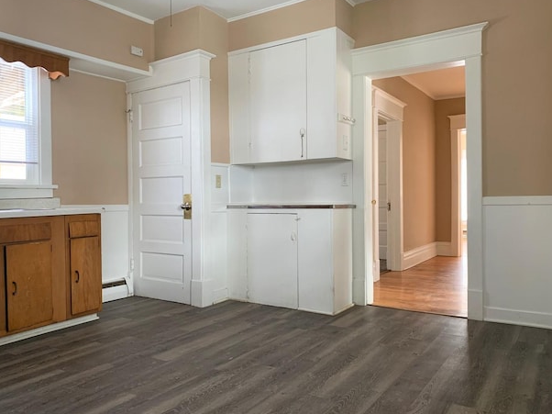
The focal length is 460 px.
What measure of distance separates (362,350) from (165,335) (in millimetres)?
1375

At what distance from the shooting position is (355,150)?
407 centimetres

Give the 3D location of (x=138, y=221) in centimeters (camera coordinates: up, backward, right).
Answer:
(-15, -461, -137)

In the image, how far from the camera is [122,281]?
4552 millimetres

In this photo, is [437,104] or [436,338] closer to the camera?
[436,338]

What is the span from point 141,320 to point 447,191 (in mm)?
5703

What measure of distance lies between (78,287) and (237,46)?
2.58m

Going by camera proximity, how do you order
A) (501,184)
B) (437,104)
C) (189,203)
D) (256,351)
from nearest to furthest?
(256,351), (501,184), (189,203), (437,104)

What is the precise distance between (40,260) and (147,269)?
1362mm

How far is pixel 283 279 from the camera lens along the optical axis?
403 cm

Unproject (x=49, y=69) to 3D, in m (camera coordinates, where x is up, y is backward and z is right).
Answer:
(1.10, -3.72, -1.81)

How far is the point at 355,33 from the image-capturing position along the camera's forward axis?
4.10 m

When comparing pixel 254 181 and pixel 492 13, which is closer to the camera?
pixel 492 13

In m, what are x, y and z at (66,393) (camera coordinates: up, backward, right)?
(-0.93, -2.30, -1.04)

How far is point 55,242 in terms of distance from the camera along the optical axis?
11.0ft

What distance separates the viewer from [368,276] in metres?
4.09

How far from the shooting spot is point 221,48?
14.3ft

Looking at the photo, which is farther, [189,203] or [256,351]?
[189,203]

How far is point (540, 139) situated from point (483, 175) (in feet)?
1.47

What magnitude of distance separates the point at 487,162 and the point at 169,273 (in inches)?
115

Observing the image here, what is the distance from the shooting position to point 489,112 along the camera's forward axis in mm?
3501

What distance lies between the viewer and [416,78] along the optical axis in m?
6.42

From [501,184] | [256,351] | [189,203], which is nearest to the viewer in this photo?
[256,351]
